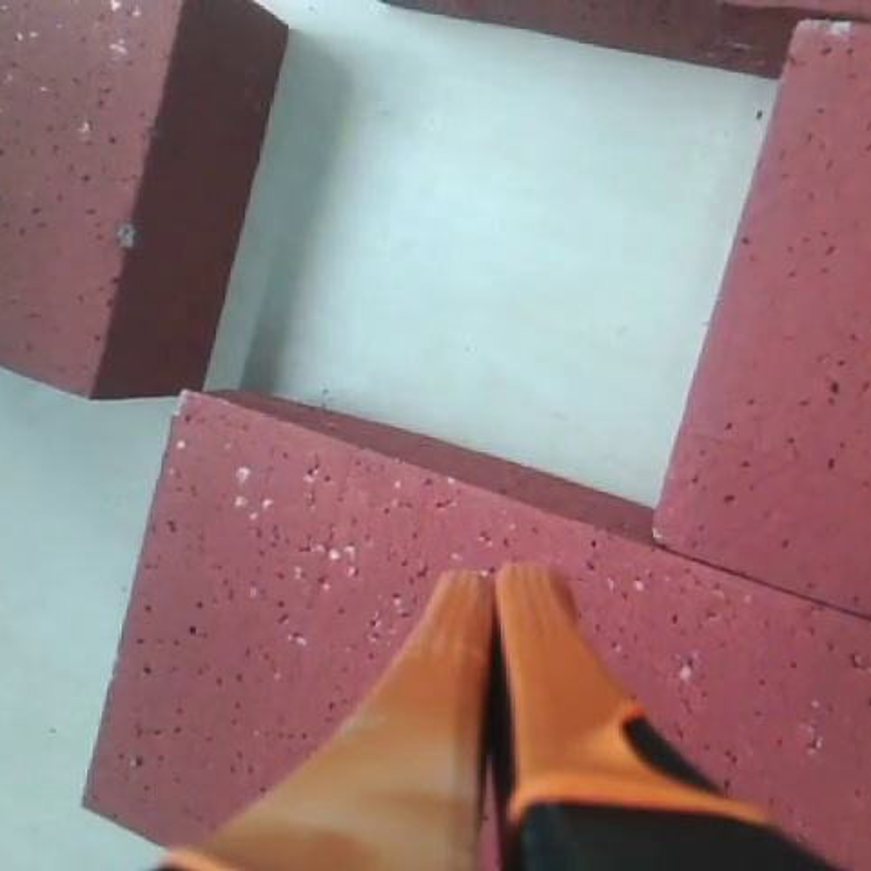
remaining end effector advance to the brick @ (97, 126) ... 0.152 m
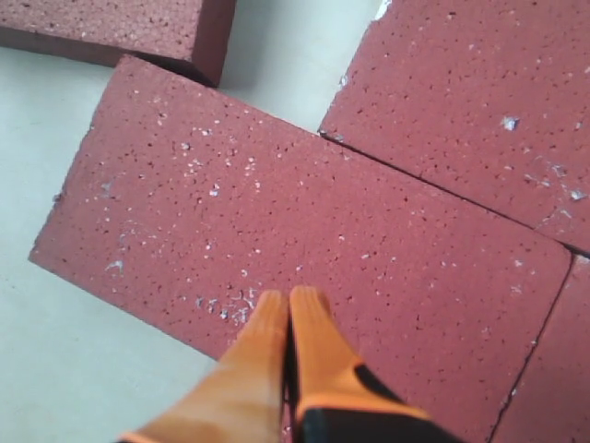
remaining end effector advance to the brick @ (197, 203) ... 0.111 m
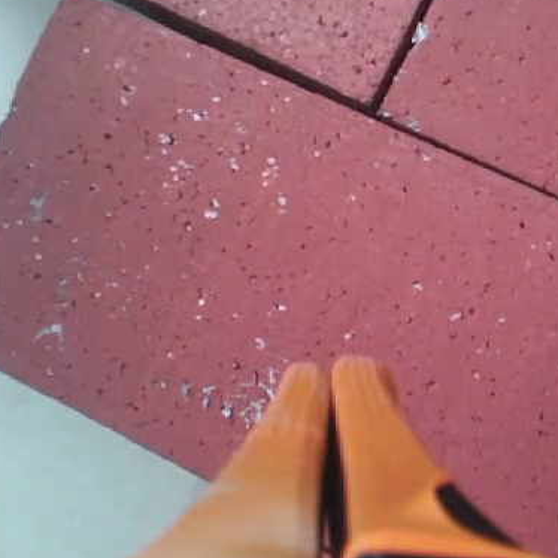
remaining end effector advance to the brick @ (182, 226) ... 0.112 m
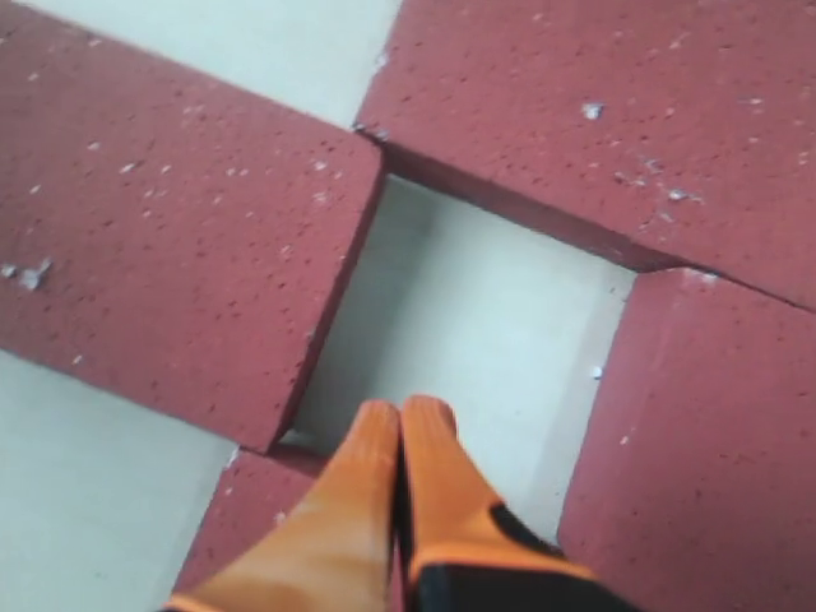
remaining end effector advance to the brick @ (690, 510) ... 0.075 m
